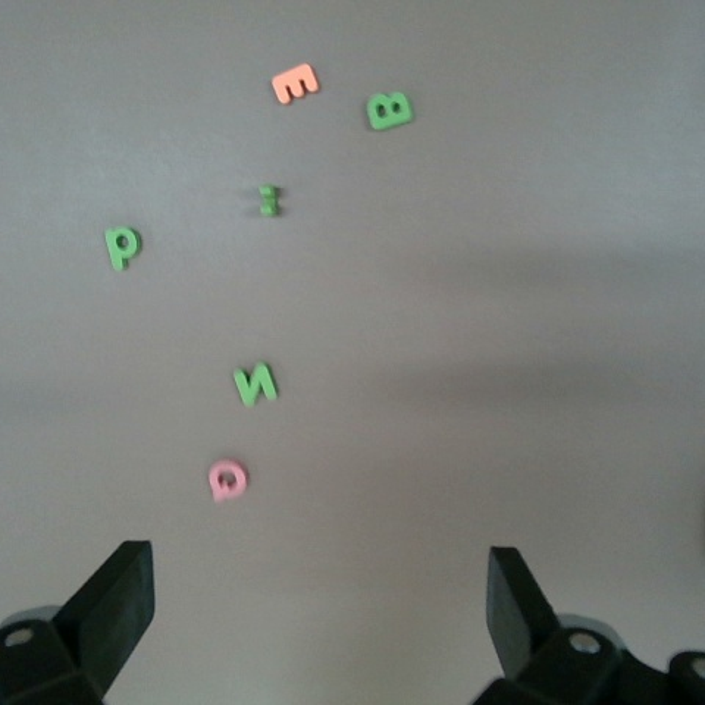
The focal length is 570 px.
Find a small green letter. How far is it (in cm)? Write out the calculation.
Position in the image: (122, 241)
Opposite edges: (123, 228), (123, 268)
Size in the image = 268 - 228 = 40 px
True size ~ 3.2 cm
Distance from the camera = focal length * true size / size in the image = 570 * 3.2 / 40 = 45.6 cm
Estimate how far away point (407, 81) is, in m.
0.44
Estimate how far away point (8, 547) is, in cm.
53.5
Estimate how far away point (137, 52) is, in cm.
43.3
